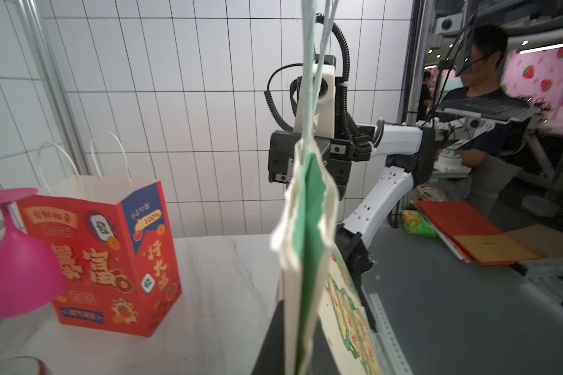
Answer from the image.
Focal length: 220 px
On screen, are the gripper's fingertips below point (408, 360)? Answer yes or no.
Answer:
no
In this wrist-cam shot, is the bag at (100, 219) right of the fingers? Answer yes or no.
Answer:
no
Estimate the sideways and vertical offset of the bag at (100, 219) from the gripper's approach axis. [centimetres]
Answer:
left by 30.0 centimetres; down by 12.7 centimetres
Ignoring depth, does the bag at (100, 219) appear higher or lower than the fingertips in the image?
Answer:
higher
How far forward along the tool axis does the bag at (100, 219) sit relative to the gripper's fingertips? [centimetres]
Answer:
about 23.5 centimetres
